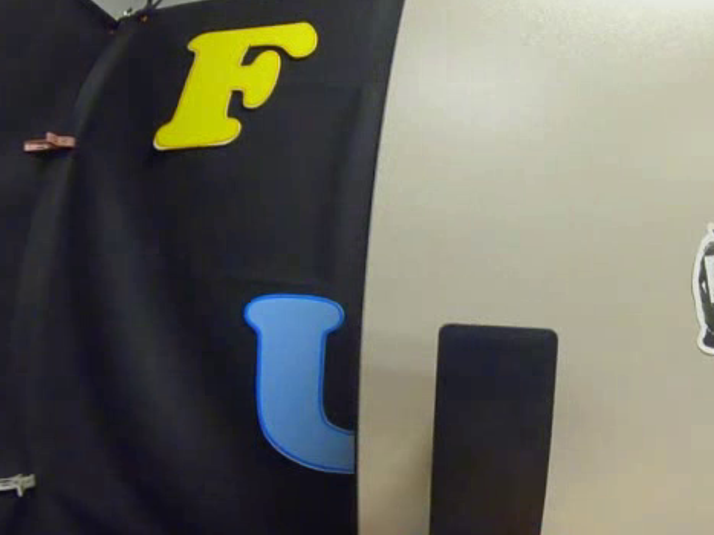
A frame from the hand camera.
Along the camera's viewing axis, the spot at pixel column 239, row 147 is 793 mm out.
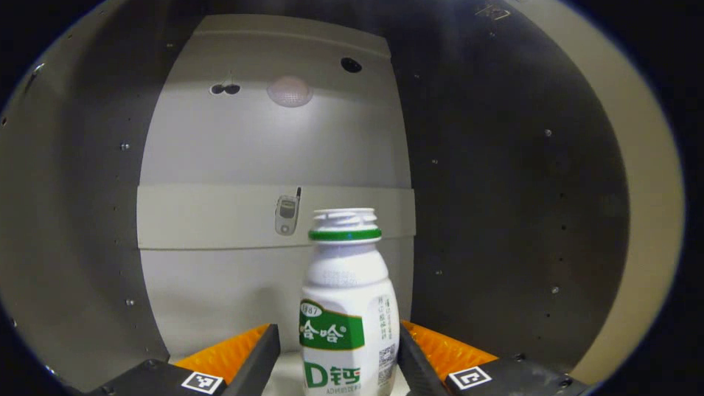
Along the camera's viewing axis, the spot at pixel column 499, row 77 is 192 mm out.
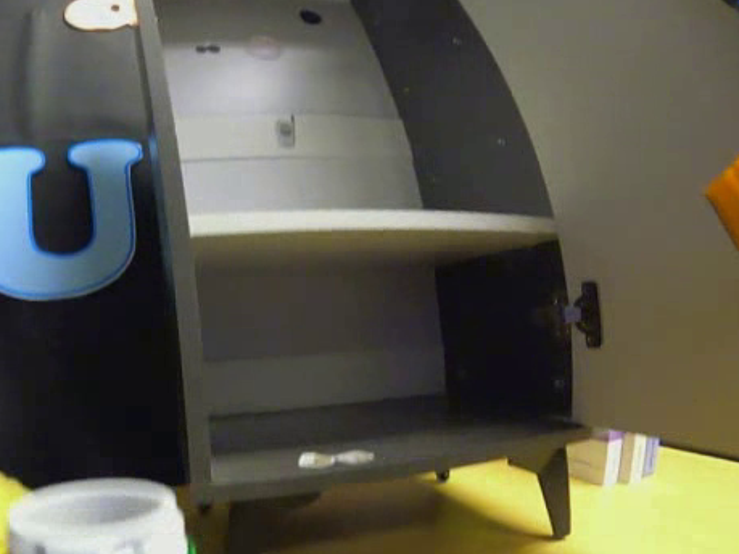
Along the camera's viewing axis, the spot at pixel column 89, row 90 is 791 mm out.
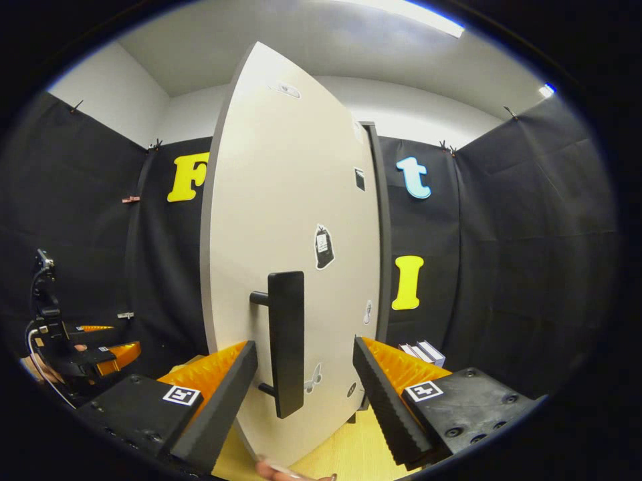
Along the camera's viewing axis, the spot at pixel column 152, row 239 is 814 mm out.
